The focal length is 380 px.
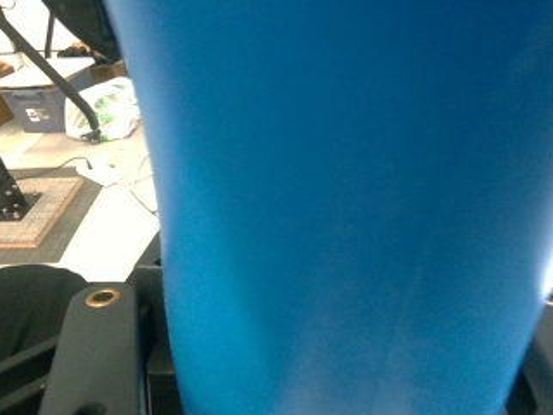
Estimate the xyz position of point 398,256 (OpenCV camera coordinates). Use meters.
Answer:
(0.016, 0.006, 0.050)

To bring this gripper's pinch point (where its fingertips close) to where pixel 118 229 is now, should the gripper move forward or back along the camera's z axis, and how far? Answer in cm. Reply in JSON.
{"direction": "forward", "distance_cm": 129.2}

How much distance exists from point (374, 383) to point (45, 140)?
253.2cm

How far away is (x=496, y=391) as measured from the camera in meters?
0.067

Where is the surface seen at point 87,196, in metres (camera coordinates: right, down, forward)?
(-0.825, -0.049, 1.613)

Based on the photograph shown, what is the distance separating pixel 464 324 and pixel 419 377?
0.012 metres

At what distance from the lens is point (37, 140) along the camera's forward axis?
7.109 ft

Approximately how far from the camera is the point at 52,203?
5.160 ft

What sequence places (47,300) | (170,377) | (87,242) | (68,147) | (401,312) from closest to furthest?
(401,312) < (170,377) < (47,300) < (87,242) < (68,147)

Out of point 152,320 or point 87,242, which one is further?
point 87,242

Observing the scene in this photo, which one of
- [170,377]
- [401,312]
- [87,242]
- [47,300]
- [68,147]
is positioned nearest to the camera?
[401,312]

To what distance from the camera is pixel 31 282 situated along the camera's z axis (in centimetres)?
33.7

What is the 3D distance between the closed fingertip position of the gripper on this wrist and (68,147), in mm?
2282

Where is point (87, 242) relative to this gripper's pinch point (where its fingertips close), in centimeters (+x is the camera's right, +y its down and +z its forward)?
(-69.8, 12.3, 124.1)

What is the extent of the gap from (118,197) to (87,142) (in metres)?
0.719

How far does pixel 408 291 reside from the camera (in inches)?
2.07

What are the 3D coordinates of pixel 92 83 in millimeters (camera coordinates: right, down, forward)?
(-1229, -825, 2468)

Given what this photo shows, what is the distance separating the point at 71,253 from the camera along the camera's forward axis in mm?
1315

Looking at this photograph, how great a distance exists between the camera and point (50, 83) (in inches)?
83.57

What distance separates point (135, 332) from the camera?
7.2cm

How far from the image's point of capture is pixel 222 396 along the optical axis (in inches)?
2.67

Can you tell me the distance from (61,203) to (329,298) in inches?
69.61

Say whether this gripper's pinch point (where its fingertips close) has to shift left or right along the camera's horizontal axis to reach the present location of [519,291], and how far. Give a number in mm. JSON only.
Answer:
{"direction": "right", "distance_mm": 29}

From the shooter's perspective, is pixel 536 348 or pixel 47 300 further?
pixel 47 300

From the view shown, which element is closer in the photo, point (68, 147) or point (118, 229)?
point (118, 229)

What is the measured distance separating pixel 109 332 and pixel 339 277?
0.157 feet

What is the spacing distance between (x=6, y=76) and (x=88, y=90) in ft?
1.764
